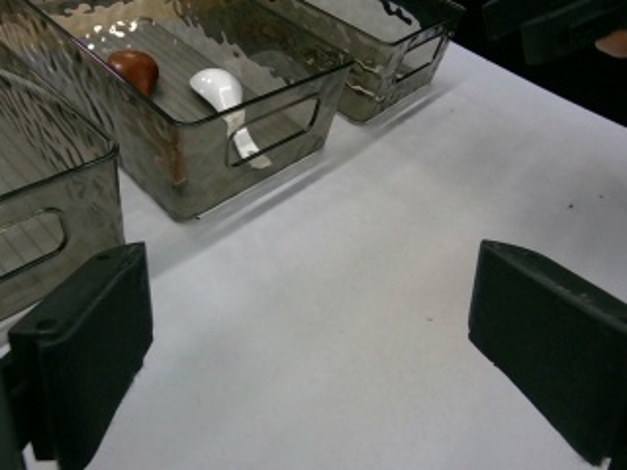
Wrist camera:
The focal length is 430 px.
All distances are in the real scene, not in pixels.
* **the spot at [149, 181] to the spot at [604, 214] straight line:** 37 centimetres
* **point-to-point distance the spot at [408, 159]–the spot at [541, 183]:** 13 centimetres
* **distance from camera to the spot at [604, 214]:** 38 centimetres
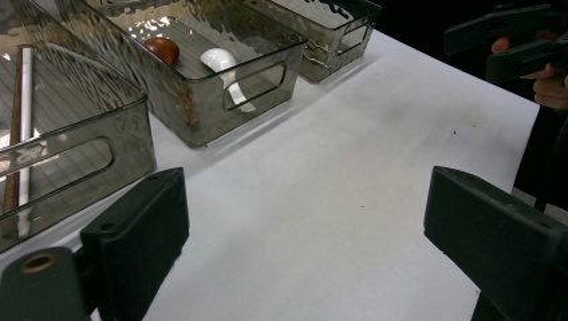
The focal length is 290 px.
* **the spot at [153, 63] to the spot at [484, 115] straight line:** 44 centimetres
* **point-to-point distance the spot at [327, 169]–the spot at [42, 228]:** 23 centimetres
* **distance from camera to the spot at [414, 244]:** 25 centimetres
